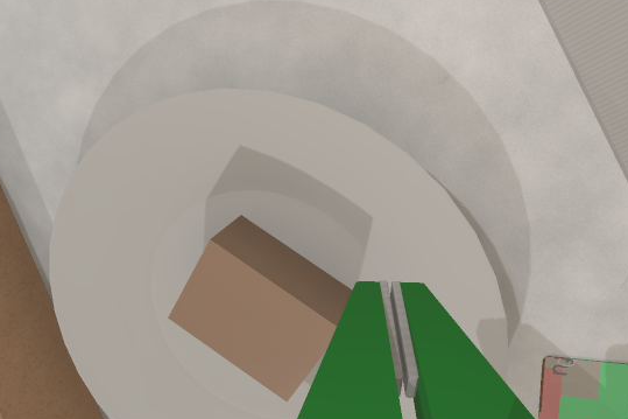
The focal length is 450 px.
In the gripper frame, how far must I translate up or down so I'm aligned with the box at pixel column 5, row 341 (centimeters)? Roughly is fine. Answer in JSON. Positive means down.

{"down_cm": 13}

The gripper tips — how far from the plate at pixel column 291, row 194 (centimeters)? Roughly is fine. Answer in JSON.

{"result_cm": 12}

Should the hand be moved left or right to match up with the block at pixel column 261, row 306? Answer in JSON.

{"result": "left"}

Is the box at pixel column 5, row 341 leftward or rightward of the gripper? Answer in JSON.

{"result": "left"}

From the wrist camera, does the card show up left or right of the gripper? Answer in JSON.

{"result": "right"}

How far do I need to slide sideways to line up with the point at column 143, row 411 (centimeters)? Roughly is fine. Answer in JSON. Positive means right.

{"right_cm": -13}

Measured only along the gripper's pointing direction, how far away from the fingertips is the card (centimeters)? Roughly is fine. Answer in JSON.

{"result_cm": 5}

